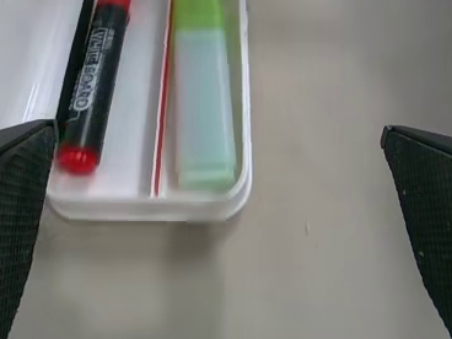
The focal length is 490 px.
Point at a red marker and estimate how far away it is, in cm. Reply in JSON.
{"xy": [79, 155], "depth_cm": 19.5}
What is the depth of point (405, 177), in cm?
9.5
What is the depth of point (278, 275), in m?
0.178
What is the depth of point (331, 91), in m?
0.222
